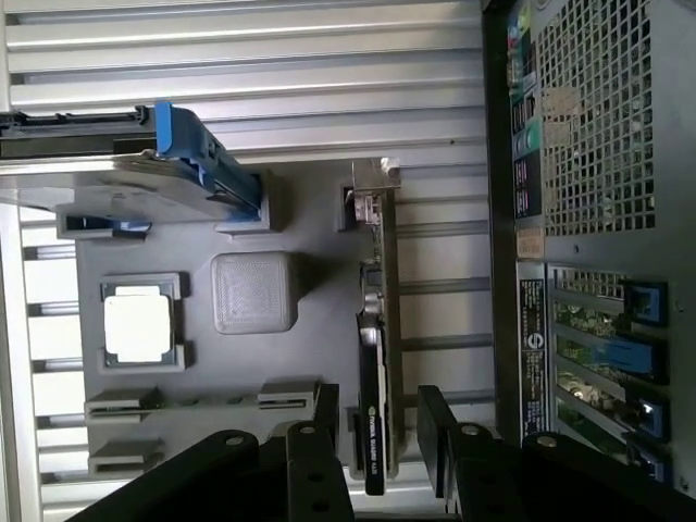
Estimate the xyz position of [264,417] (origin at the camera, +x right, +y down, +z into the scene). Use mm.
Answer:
(-55, 100, 284)

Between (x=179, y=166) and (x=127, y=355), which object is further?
(x=127, y=355)

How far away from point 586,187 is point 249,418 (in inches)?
9.46

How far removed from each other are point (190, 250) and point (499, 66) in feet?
0.776

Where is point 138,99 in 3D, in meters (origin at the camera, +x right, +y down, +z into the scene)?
(-0.145, -0.116, 0.296)

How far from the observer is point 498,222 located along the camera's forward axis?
27.8 cm

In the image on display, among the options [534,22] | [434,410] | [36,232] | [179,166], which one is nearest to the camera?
[434,410]

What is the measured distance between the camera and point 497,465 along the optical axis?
8.8 centimetres

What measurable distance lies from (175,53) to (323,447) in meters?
0.297

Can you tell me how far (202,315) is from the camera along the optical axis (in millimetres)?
290

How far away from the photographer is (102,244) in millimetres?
289

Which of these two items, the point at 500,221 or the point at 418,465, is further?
the point at 418,465

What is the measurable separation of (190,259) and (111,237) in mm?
50

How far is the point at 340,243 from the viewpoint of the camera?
29.0 cm

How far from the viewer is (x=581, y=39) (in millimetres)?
192

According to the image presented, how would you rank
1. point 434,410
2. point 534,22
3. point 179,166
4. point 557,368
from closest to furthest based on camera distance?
point 434,410, point 179,166, point 534,22, point 557,368

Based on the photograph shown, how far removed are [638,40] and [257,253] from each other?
159 mm

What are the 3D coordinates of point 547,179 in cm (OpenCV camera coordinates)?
(10.9, -4.7, 23.2)

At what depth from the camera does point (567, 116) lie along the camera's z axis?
209mm

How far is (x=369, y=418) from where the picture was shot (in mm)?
218

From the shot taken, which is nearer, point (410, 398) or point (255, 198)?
point (255, 198)

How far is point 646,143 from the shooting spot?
0.503ft

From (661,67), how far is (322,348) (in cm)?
22.8
